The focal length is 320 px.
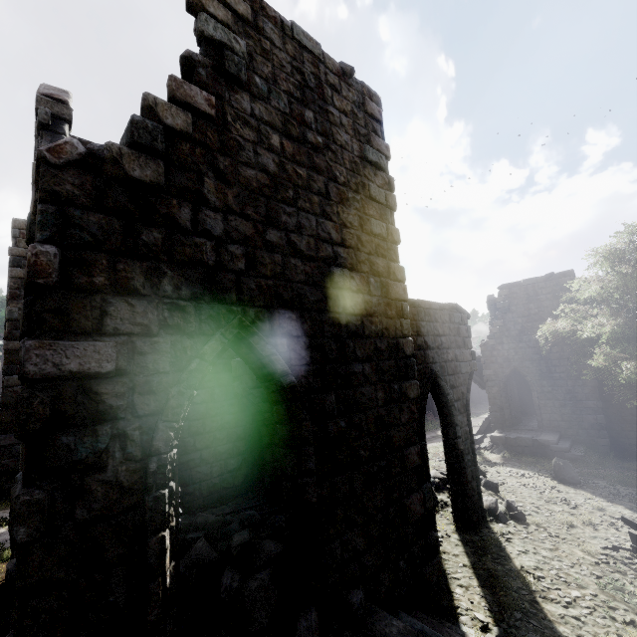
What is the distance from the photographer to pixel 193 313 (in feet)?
12.2

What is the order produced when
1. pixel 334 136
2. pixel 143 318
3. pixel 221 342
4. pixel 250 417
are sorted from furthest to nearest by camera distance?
pixel 250 417 > pixel 334 136 > pixel 221 342 > pixel 143 318

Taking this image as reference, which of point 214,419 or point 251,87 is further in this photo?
point 214,419

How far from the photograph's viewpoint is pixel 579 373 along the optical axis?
19125 mm

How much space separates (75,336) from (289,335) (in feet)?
8.10

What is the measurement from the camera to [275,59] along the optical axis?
211 inches

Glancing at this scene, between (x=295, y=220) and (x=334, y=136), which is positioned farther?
(x=334, y=136)

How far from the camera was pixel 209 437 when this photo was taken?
29.8 ft

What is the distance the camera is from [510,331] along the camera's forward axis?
71.3 feet

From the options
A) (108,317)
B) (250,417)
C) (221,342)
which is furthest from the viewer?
(250,417)

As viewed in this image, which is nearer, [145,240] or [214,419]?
[145,240]

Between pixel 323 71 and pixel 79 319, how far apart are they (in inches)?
249

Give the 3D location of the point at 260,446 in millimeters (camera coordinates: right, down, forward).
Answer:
(-1837, 4034, 10047)

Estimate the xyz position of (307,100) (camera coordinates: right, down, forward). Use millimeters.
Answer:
(-207, -3952, 5762)

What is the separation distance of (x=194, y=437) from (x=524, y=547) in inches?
364

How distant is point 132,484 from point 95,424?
0.68 m

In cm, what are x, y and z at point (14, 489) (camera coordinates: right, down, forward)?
(-259, 145, 271)

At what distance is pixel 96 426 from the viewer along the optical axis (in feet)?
9.62

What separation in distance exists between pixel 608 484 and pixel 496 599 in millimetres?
10999

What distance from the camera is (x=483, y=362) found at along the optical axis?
22.7m

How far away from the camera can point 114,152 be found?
337cm

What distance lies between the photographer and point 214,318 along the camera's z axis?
3.88 metres

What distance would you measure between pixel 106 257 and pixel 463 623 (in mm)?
8155
